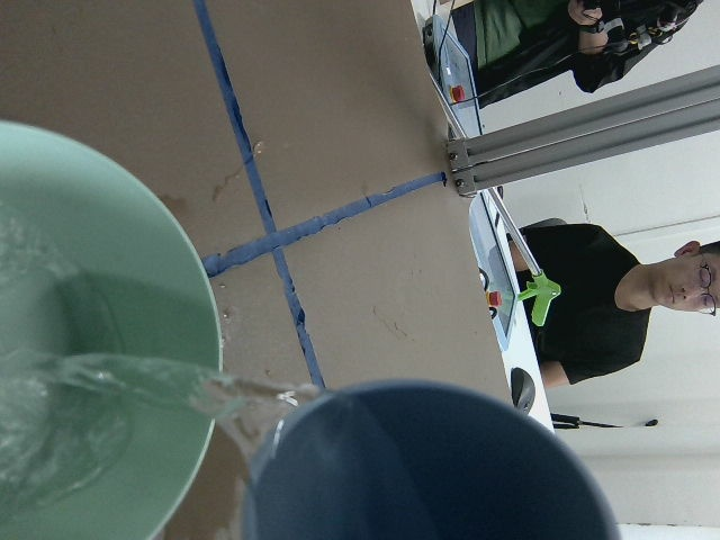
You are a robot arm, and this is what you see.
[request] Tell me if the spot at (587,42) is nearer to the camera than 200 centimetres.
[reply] Yes
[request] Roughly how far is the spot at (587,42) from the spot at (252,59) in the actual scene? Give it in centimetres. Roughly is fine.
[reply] Roughly 137 centimetres
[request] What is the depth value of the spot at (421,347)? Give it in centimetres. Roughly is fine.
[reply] Roughly 46 centimetres
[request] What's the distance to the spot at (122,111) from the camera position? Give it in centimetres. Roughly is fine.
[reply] Roughly 22 centimetres
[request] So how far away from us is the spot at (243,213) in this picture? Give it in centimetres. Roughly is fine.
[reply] Roughly 28 centimetres
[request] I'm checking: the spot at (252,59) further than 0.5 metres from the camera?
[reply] No
